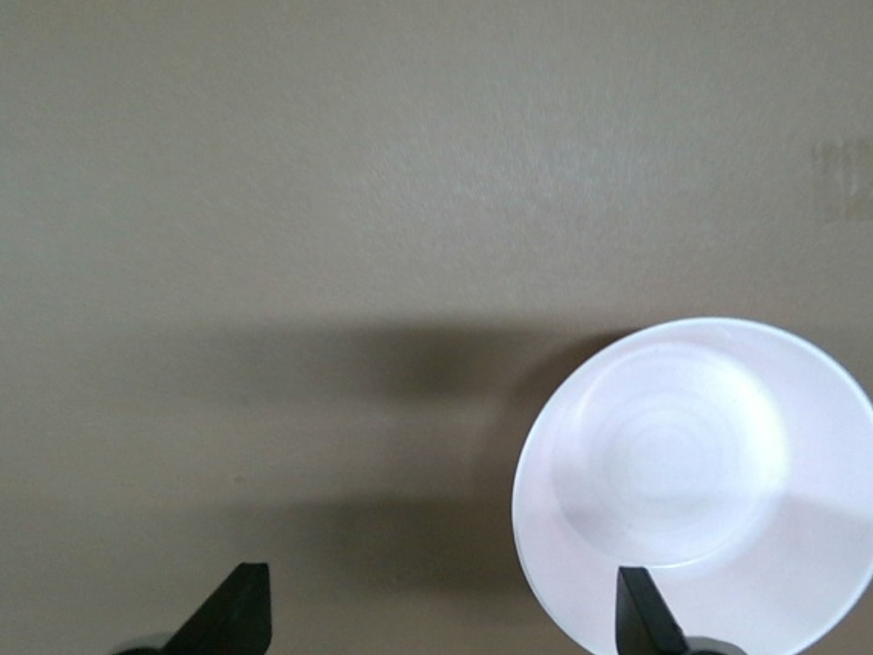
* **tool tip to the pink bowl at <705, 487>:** 11.5cm
